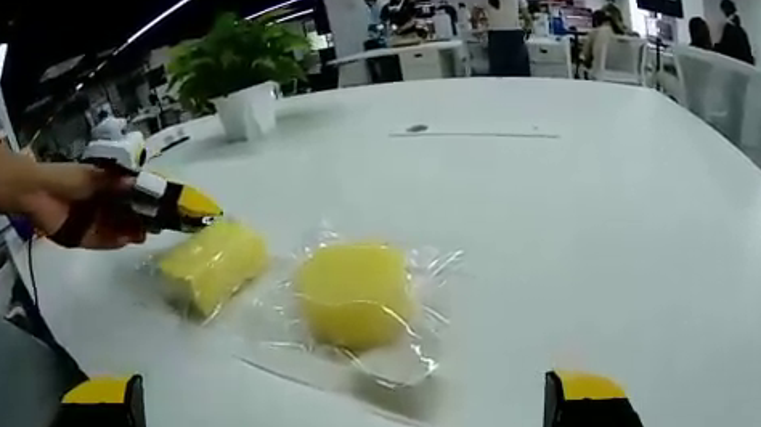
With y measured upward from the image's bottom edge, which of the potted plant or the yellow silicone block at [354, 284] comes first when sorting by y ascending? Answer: the yellow silicone block
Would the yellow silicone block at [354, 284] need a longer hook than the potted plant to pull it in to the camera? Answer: no
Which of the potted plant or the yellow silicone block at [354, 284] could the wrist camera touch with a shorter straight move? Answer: the yellow silicone block
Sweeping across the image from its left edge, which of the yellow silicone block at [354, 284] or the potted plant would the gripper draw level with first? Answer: the potted plant
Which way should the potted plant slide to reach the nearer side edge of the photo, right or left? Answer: left
